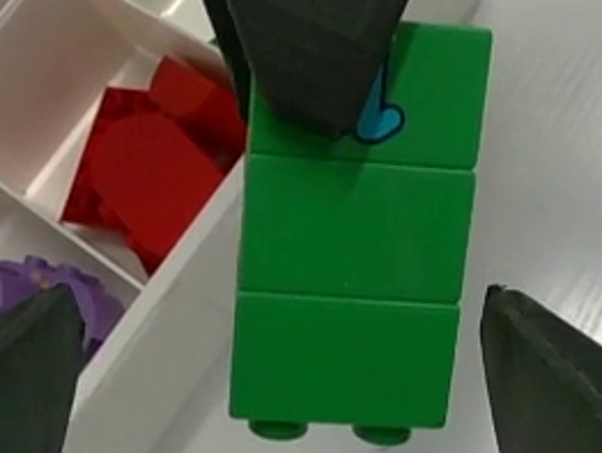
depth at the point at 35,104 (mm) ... 389
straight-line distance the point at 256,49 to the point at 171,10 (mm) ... 328
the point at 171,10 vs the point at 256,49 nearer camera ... point at 256,49
